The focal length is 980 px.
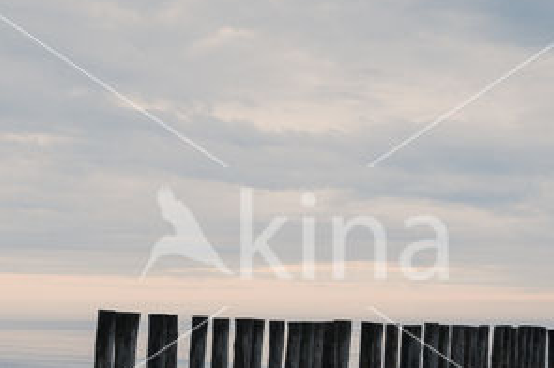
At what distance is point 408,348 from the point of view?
1234cm

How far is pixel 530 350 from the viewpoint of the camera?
16.6 meters

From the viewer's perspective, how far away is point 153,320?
8233 millimetres

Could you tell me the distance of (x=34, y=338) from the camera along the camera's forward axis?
2263 inches

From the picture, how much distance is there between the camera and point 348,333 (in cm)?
1041

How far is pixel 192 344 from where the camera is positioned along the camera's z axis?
8.50m

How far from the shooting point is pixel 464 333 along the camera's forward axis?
13.8 metres

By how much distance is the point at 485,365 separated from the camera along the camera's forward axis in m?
14.8

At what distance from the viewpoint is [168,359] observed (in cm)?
820
